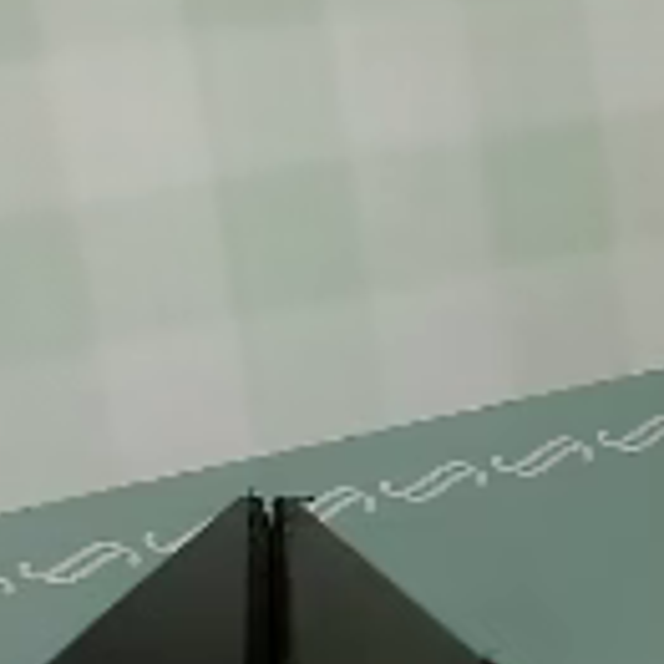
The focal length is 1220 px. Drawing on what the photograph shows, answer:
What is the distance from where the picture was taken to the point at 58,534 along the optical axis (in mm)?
329

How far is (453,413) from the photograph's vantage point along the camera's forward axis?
1.177 feet

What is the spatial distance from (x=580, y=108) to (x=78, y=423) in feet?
0.565

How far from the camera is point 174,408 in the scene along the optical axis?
1.102 feet

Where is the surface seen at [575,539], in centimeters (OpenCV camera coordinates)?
(7.4, 6.3, 37.1)

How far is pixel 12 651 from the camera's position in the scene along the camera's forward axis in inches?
12.87

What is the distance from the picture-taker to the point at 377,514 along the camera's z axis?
0.354 meters

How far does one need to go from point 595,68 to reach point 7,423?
198 millimetres

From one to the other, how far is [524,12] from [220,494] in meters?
0.164

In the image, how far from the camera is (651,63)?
0.369 meters

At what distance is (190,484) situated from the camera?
13.31 inches

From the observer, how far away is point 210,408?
1.111 feet

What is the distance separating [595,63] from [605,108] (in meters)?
0.014

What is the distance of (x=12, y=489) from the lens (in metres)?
0.325

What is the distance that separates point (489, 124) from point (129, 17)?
107 mm

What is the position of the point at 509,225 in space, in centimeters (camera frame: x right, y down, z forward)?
(5.2, -3.1, 36.0)

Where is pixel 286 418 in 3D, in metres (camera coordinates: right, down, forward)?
(-0.013, 0.024, 0.345)

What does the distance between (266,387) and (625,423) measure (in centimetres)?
11.3
